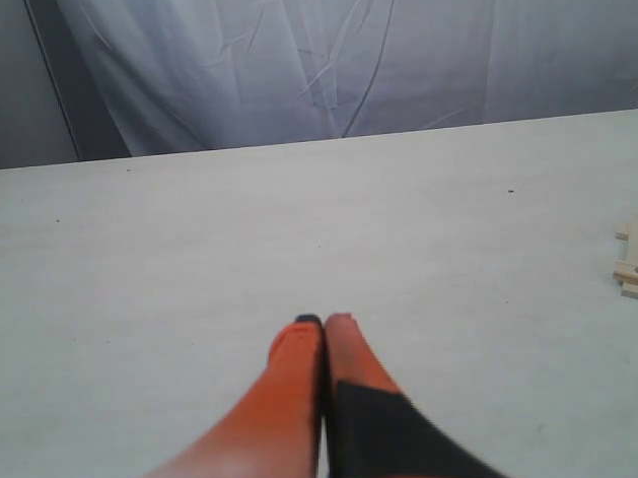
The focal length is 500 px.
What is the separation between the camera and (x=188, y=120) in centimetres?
87.7

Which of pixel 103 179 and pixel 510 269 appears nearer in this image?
pixel 510 269

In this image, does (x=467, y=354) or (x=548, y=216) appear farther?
(x=548, y=216)

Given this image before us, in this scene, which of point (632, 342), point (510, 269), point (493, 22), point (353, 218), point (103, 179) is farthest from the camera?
point (493, 22)

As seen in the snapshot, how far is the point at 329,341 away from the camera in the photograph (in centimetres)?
10.2

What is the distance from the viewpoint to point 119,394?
34.2cm

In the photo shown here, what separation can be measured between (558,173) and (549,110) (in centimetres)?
32.1

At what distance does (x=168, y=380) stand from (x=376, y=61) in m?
0.589

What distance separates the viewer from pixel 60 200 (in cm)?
58.5

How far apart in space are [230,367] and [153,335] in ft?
0.243

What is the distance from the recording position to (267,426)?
7.3 centimetres

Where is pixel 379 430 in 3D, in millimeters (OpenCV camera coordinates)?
(9, 27, 72)

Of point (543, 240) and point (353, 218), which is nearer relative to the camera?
point (543, 240)

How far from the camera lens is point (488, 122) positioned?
83.4cm

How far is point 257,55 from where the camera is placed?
2.482 feet

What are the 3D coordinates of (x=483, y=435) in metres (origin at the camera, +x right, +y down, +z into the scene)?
(0.095, 0.114, 0.298)

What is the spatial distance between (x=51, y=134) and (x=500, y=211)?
2.858 ft

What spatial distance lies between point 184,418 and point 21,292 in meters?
0.221

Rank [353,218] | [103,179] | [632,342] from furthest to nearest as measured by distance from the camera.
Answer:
1. [103,179]
2. [353,218]
3. [632,342]

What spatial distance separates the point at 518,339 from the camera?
0.357 m

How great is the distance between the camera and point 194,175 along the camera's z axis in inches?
24.40

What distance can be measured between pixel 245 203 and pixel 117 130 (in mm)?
549

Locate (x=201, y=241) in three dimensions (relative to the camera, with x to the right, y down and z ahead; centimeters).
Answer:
(-11.6, 0.2, 49.2)
